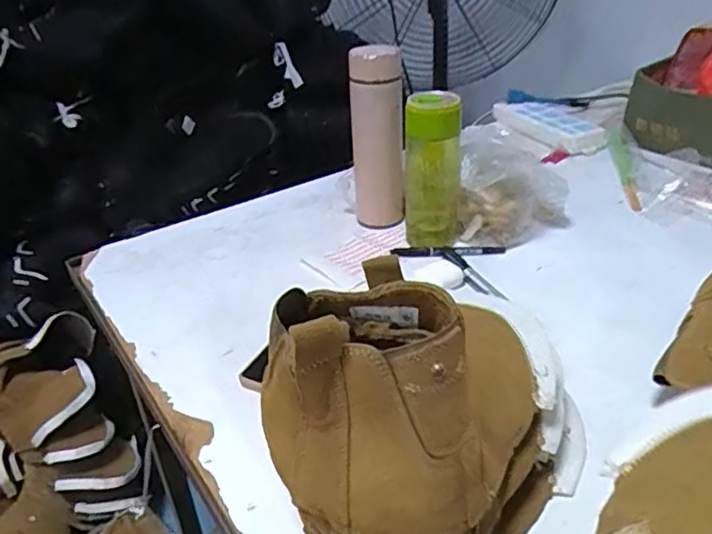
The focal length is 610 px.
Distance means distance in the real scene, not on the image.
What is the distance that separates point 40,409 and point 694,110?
135.3cm

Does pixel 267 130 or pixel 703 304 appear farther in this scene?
pixel 267 130

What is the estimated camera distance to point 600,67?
1.57 m

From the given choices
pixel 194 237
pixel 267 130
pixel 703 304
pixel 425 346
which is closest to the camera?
pixel 425 346

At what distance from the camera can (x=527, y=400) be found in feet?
1.45

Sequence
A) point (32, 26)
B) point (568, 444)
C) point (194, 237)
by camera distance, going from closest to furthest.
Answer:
point (568, 444), point (194, 237), point (32, 26)

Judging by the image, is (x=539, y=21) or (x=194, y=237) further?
(x=539, y=21)

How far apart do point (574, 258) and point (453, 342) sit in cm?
50.4

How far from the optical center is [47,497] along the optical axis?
4.170ft

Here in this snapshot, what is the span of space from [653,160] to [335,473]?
2.618 ft

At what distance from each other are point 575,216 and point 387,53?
0.35 metres

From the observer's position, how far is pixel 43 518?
4.171 feet

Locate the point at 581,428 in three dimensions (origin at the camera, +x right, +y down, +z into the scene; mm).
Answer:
(187, 134, 505)

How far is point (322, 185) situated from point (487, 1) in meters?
0.76

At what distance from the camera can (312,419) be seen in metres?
0.33

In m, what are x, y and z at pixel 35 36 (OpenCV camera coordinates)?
(-0.779, -0.559, 1.475)

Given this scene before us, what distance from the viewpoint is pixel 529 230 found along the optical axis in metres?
0.81

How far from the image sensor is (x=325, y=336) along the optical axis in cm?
30.0

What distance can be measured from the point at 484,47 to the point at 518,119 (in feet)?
1.31

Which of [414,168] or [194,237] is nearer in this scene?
[414,168]

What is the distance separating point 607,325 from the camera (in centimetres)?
65.9

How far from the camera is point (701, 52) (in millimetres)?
1061

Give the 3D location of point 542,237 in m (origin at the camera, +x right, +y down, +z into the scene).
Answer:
(0.247, -0.039, 0.802)
